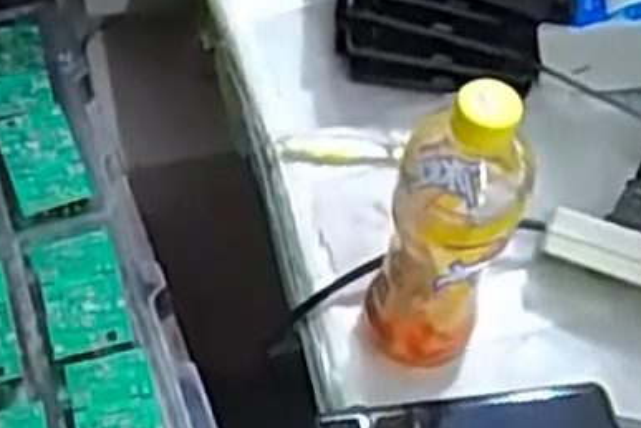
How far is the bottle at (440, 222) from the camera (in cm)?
61.9
